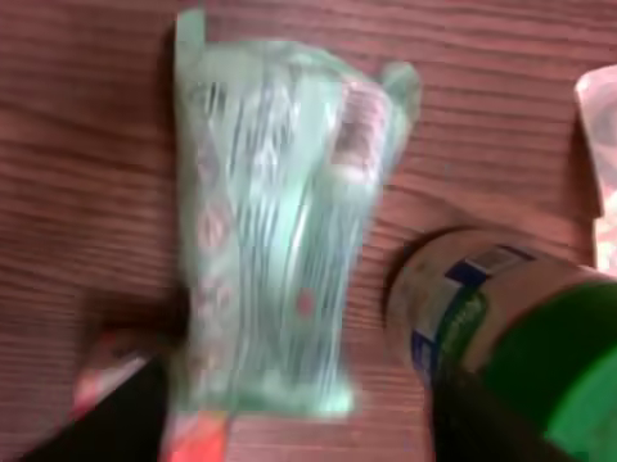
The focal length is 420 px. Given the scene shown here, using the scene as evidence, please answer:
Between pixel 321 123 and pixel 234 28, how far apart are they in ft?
0.143

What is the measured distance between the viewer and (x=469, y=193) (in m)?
0.174

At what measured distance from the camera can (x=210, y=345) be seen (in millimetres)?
124

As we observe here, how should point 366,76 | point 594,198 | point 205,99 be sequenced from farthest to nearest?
point 594,198 > point 366,76 > point 205,99

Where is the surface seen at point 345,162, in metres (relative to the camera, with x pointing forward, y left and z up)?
(0.137, -0.012, 0.022)

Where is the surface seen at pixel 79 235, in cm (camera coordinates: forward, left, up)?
(13.9, 7.9, -0.2)

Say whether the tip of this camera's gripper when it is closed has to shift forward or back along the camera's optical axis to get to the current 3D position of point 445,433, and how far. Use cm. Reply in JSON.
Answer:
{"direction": "back", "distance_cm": 2.7}

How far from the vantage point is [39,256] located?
0.451 ft

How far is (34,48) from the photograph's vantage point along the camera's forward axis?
0.400 feet

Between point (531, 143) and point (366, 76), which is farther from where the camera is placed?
point (531, 143)

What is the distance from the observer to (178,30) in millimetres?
131

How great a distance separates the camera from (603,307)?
4.31 inches

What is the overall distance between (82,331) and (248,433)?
81 millimetres

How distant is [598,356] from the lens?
99mm

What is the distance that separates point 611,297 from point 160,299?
0.140 metres

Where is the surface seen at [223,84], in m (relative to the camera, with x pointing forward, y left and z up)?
(0.121, 0.025, 0.043)

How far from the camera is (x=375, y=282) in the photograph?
0.569ft

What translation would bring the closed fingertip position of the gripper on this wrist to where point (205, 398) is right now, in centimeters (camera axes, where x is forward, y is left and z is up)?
(3.0, 2.4, -1.7)

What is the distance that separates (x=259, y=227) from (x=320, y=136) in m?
0.035

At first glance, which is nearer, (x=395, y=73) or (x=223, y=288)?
(x=223, y=288)

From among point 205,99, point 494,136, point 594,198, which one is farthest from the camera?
point 594,198

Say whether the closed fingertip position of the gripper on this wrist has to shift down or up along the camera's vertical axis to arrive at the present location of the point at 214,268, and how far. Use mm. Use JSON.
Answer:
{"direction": "up", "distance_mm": 23}

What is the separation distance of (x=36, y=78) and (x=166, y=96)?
0.039 meters

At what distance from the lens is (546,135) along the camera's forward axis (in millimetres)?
176

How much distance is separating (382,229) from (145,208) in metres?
0.090

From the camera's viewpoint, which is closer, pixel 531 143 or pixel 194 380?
pixel 194 380

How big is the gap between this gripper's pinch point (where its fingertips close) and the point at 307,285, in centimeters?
5.0
